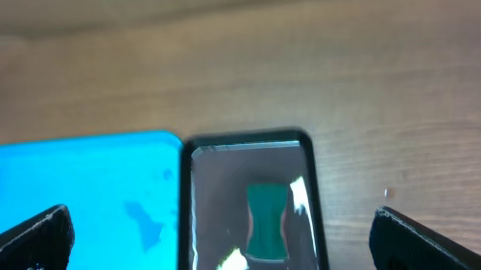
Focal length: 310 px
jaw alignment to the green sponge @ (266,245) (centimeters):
right 5.7, then down 24.8
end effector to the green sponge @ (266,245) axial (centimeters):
21.3
